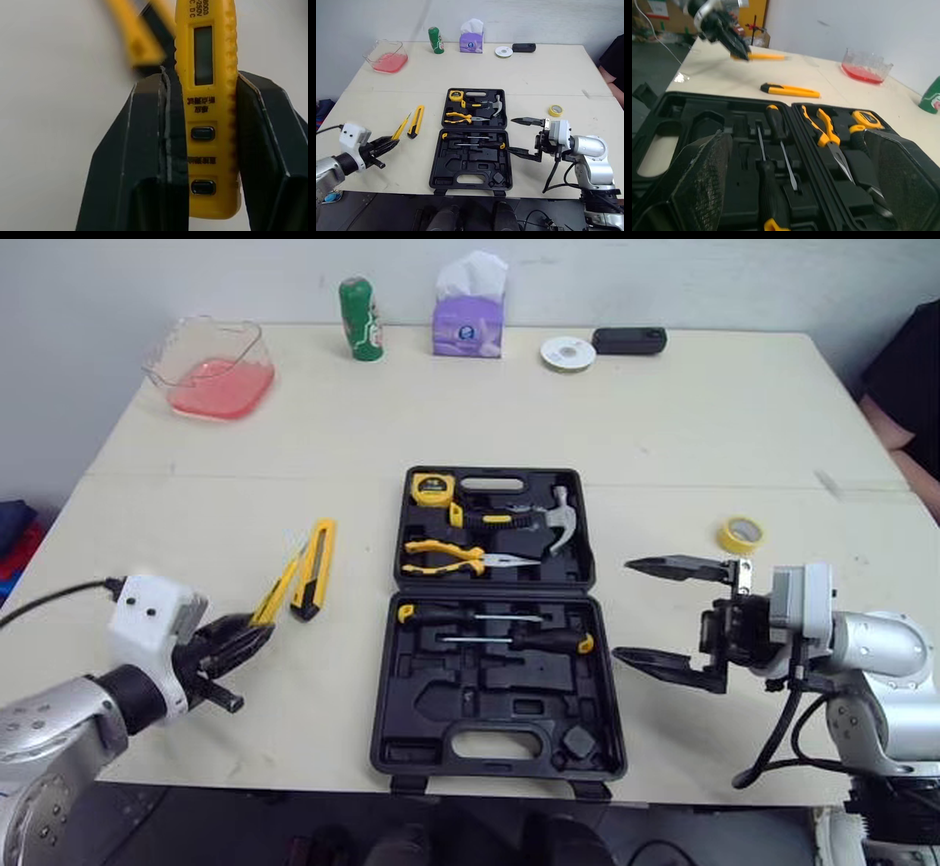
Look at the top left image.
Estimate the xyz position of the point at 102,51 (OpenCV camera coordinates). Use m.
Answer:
(-0.026, -0.033, 0.166)

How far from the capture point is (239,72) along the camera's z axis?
0.084 metres

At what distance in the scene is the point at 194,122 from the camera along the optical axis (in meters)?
0.084

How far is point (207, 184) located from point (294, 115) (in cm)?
3.1

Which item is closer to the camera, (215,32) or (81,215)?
(81,215)

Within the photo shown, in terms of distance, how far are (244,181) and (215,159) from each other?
0.034ft

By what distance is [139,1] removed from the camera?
6.78 inches

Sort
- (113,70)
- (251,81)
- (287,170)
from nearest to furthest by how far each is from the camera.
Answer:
(287,170) → (251,81) → (113,70)

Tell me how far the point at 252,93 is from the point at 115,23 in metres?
0.120

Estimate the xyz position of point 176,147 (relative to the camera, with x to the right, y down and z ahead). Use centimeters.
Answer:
(0.4, 0.6, 6.3)

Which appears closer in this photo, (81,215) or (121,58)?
(81,215)

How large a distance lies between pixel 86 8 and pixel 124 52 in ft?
0.122

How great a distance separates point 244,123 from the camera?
74mm

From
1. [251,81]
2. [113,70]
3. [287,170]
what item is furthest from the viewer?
[113,70]

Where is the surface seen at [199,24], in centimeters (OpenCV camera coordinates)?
(1.2, -2.5, 8.4)

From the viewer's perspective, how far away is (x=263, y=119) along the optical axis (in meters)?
0.063

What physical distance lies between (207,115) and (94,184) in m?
0.036

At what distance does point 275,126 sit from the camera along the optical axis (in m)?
0.061

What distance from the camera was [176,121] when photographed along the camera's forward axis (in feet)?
0.219

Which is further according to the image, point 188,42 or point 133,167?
point 188,42

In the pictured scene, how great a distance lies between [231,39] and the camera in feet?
0.268

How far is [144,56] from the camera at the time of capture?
0.525 feet
